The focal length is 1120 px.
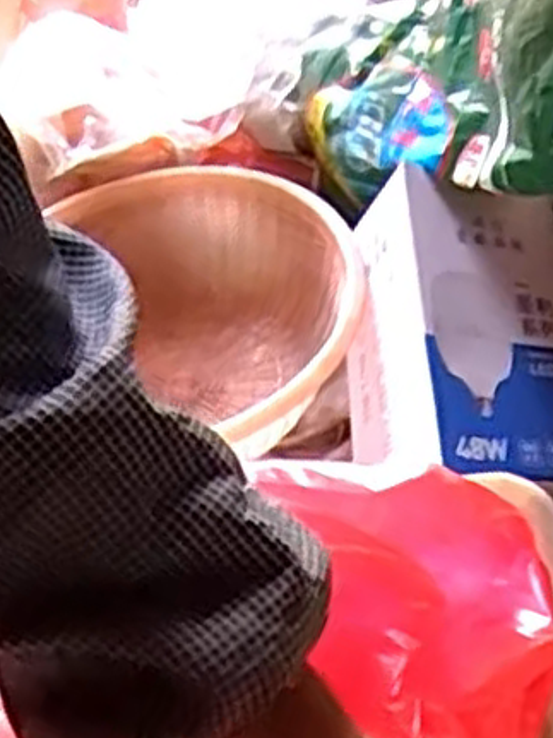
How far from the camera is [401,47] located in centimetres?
86.6

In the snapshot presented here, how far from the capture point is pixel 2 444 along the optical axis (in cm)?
27.7

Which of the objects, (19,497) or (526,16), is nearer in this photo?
(19,497)

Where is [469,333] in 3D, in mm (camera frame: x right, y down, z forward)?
(129, -24, 747)

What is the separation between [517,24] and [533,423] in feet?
0.840

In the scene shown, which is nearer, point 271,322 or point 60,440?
point 60,440

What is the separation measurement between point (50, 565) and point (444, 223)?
547 millimetres

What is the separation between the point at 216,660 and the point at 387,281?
55.8 centimetres

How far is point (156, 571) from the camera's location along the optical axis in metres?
0.291

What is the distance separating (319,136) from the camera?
92.8 cm

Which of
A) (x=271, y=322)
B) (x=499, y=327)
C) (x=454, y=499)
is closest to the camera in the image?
(x=454, y=499)

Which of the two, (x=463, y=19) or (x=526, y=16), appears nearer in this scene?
(x=526, y=16)

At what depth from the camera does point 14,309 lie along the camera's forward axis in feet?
0.982

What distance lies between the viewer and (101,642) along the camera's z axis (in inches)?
11.25

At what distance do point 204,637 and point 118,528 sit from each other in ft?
0.115

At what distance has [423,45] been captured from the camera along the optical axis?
83.7cm

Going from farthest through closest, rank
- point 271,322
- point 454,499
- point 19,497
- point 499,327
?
1. point 271,322
2. point 499,327
3. point 454,499
4. point 19,497

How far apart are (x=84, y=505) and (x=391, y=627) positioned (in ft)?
0.490

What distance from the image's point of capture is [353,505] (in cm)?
42.6

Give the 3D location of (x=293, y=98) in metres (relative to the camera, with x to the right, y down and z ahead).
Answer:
(0.015, -0.243, 0.997)

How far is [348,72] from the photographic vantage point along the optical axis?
0.910 metres

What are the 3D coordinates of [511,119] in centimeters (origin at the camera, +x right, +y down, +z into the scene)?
(15.2, -16.2, 71.9)

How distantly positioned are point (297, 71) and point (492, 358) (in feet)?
1.219
